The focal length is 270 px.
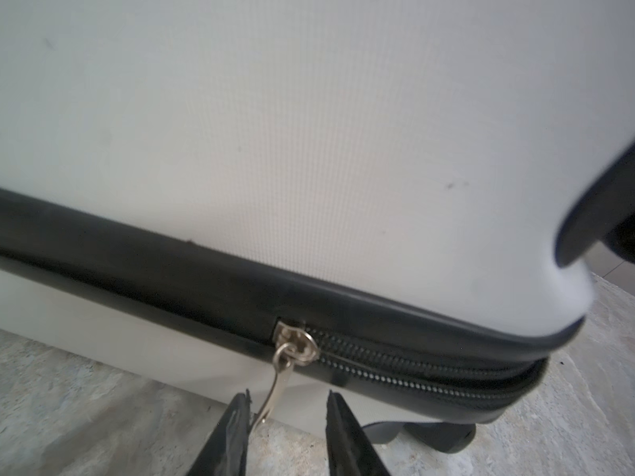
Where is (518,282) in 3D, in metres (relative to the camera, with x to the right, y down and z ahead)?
(0.049, 0.010, 0.071)

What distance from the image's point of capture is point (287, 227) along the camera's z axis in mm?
66

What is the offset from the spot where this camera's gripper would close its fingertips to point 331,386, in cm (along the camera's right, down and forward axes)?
(1.6, -0.1, 1.2)

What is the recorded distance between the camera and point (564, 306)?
0.075 m

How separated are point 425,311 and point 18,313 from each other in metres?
0.178

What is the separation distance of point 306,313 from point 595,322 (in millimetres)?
463

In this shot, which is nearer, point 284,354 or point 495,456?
point 284,354

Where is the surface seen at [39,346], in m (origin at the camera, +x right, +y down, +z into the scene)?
(-0.161, 0.059, 0.134)

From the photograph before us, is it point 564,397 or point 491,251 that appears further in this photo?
point 564,397

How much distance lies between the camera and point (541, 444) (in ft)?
0.677

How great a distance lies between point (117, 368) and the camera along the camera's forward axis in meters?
0.141

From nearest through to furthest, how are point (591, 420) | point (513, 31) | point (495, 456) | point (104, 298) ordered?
point (513, 31) → point (104, 298) → point (495, 456) → point (591, 420)

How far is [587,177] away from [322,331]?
0.219 ft

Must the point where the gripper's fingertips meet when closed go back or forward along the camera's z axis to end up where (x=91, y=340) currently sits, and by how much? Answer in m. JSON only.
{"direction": "forward", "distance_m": 0.026}

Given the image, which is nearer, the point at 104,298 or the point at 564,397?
the point at 104,298

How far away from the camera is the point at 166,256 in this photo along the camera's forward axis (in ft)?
0.223

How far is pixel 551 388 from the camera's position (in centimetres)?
25.5

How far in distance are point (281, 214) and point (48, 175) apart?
61 millimetres

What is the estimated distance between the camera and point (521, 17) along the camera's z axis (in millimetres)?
49

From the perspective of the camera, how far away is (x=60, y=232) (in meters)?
0.066

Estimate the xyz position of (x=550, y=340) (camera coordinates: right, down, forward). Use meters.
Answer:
(0.063, 0.027, 0.079)

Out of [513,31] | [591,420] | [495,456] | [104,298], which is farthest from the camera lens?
[591,420]

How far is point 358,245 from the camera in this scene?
6.7 cm

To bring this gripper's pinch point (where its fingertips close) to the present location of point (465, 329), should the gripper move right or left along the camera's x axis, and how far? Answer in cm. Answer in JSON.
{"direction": "right", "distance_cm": 5.1}

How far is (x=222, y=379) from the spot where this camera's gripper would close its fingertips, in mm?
43

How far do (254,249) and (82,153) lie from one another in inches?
1.84
